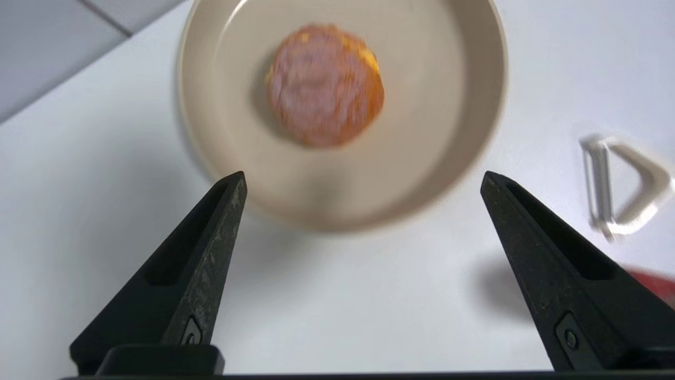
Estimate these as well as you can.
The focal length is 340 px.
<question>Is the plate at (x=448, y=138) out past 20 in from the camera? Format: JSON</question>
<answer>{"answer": false}</answer>
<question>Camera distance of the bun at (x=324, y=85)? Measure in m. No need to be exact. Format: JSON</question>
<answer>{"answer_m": 0.21}</answer>
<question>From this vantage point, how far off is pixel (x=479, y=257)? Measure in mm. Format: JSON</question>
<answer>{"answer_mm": 244}</answer>
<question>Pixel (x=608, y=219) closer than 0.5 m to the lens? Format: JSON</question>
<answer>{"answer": true}</answer>
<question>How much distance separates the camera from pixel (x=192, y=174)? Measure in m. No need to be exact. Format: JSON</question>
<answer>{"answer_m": 0.26}</answer>
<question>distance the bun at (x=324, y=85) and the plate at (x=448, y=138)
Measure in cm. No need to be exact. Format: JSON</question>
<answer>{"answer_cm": 10}</answer>
